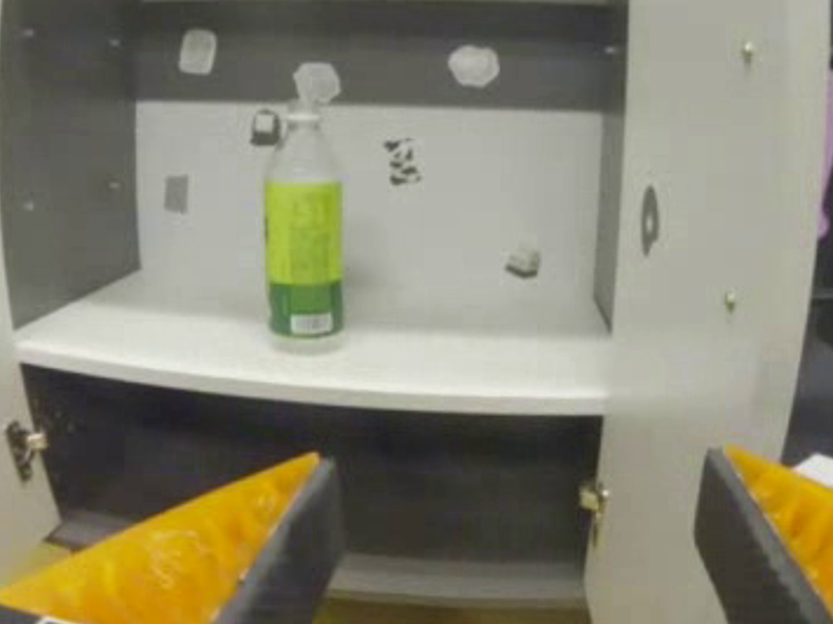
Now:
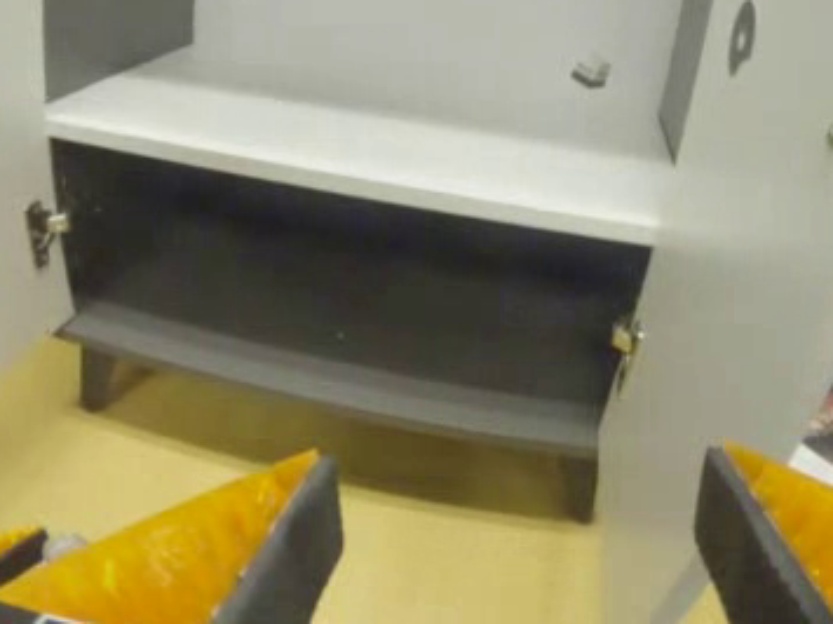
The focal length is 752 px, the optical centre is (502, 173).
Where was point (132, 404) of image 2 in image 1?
hidden
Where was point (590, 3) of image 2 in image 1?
[512, 199]
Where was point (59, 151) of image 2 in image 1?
[30, 376]
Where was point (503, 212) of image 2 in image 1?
[460, 403]
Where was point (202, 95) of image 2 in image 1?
[157, 318]
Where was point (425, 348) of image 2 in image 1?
[406, 536]
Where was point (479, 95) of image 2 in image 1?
[420, 292]
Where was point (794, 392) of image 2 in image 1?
hidden
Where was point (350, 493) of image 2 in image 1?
out of view
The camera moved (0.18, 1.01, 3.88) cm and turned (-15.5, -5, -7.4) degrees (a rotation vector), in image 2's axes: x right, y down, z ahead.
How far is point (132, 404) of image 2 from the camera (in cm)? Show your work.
Match in image 1: hidden, so can't triangulate
Estimated depth ≈ 66.9 cm
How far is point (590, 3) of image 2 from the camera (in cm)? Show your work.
Match in image 1: (512, 199)
Lens distortion: too large to triangulate
Estimated depth ≈ 71.2 cm
